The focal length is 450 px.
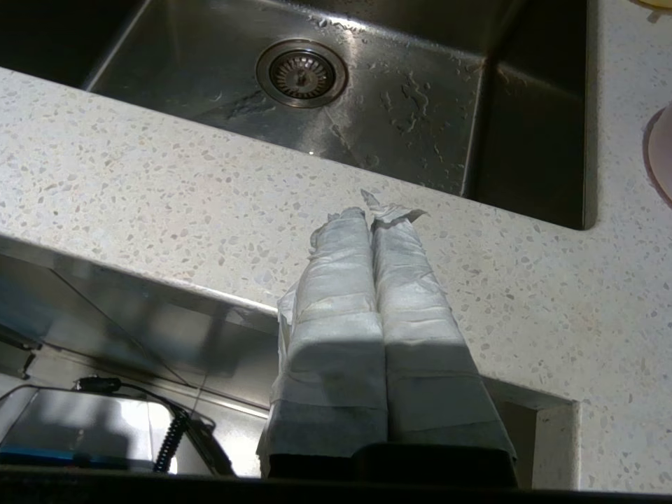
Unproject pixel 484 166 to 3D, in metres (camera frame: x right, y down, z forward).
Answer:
(0.172, -0.099, 0.528)

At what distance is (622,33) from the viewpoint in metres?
0.344

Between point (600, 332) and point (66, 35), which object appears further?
point (66, 35)

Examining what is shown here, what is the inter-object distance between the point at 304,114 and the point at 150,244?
0.377 meters

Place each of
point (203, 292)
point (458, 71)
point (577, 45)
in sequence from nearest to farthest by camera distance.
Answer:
1. point (203, 292)
2. point (577, 45)
3. point (458, 71)

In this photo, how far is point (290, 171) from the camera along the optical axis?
25.4cm

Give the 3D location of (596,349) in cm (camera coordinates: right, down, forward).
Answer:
(13.2, 4.9, 23.1)

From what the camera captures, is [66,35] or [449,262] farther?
[66,35]

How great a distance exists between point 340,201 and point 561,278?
0.414ft

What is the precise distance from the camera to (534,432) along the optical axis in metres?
0.239

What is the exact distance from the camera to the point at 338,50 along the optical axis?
24.02 inches

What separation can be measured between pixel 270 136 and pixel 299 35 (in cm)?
17.9

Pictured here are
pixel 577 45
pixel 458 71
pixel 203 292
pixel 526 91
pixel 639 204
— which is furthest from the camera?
pixel 458 71

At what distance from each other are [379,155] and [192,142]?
1.069 ft

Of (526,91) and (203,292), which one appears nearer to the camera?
(203,292)

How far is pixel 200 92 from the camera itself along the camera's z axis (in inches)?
21.75

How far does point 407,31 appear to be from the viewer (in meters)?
0.621

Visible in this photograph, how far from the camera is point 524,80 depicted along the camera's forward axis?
0.476 meters

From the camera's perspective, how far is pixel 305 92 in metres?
0.574

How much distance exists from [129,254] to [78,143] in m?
0.076

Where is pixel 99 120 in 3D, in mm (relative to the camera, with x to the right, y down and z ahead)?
(-135, -75, 252)

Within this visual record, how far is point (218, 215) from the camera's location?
23.6 centimetres

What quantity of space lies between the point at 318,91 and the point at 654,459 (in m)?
0.505
